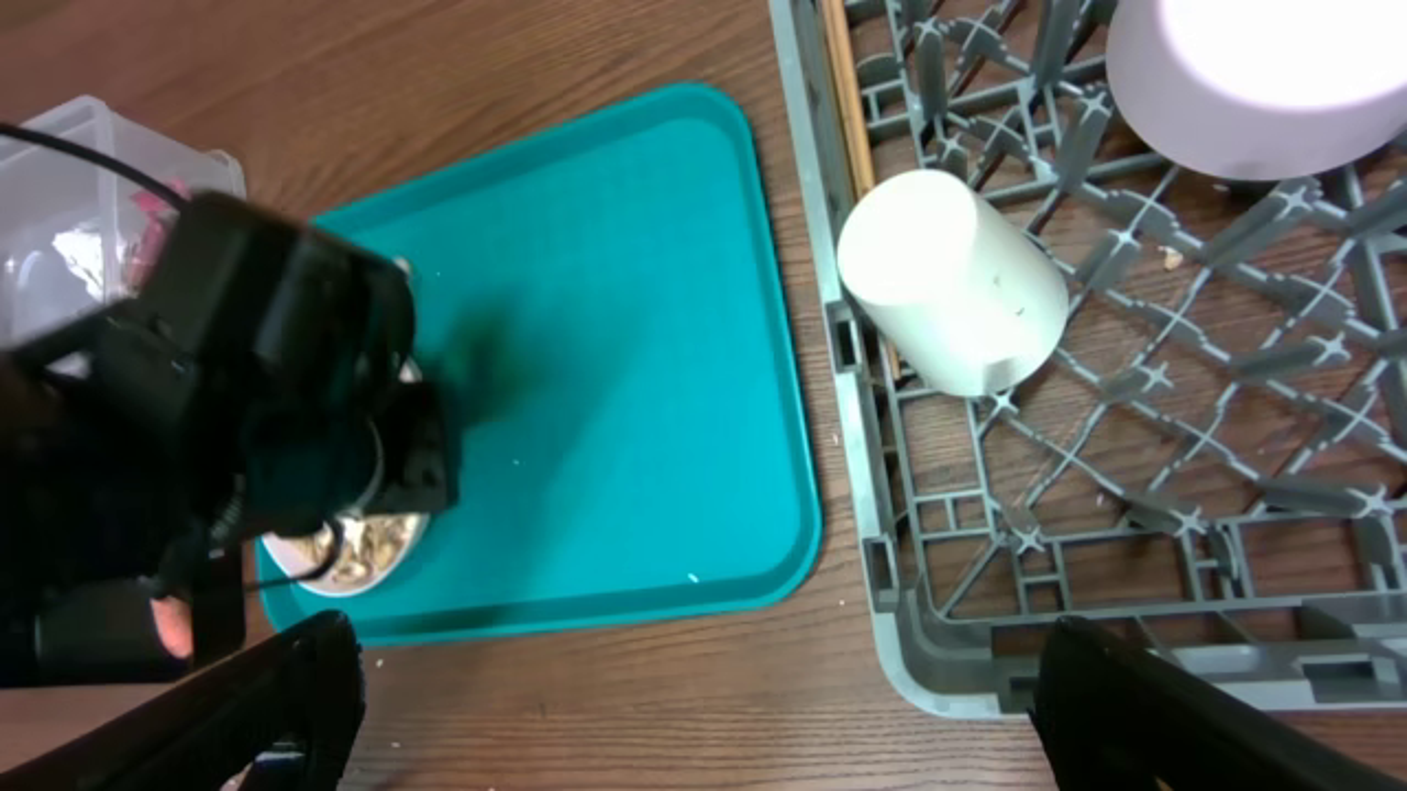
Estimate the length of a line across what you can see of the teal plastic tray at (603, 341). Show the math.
Physical size ≈ 30.3 cm
Opposite edges: (484, 155), (552, 629)
Size in the image = √((552 − 484)² + (629 − 155)²) = 479 px
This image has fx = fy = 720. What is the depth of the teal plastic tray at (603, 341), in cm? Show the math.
Distance = focal length × physical size ÷ size in the image = 720 × 30.3 ÷ 479 = 45.5 cm
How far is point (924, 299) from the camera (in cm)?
26.4
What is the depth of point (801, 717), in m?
0.38
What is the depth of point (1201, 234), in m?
0.33
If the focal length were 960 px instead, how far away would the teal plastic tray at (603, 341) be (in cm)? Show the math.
Distance = focal length × physical size ÷ size in the image = 960 × 30.3 ÷ 479 = 60.7 cm
